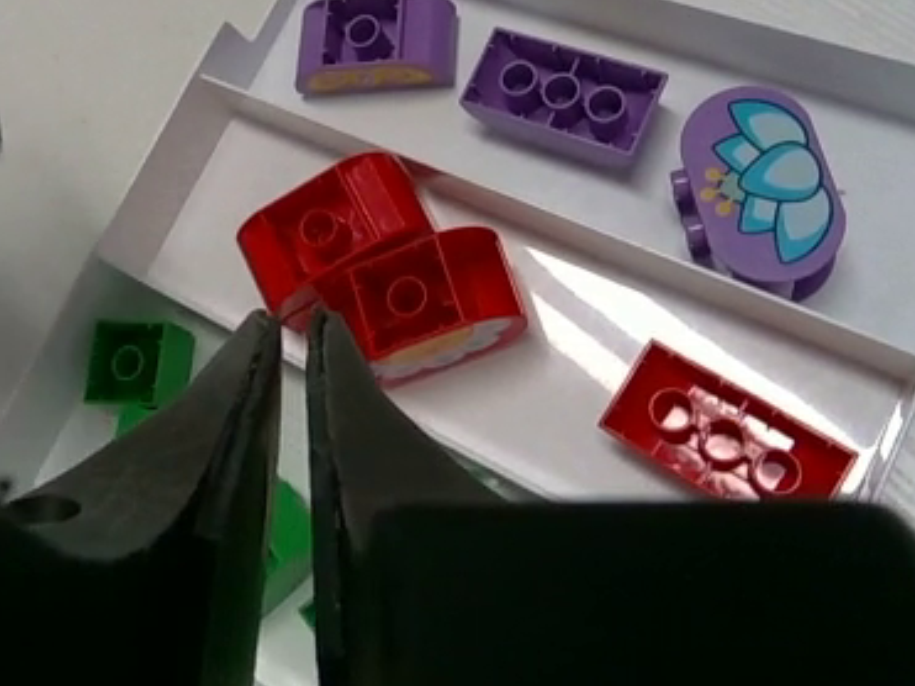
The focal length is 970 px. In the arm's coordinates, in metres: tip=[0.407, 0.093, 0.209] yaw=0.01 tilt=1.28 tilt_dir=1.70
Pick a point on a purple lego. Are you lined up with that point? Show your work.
Purple lego: at (388, 38)
Where the gripper would land if it went straight down: (295, 334)
Gap right in the image ≈ -0.037 m (as if seen from straight overhead; perspective puts the point's pixel right of the landing spot)
Gap up in the image ≈ 0.165 m
Image right, in the arm's axes = (cos(yaw), sin(yaw)) = (cos(0.01), sin(0.01)) = (1.000, 0.010)
Image up, in the arm's axes = (-sin(yaw), cos(yaw)) = (-0.010, 1.000)
Move = gap right · image right + gap up · image up = -0.037 · (1.000, 0.010) + 0.165 · (-0.010, 1.000) = (-0.039, 0.165) m
New position = tip + move = (0.407, 0.093) + (-0.039, 0.165) = (0.368, 0.258) m
Length of the move = √((-0.039)² + 0.165²) = 0.170 m
Lined up (within 0.02 m)? 0.170 ≥ 0.02, so no
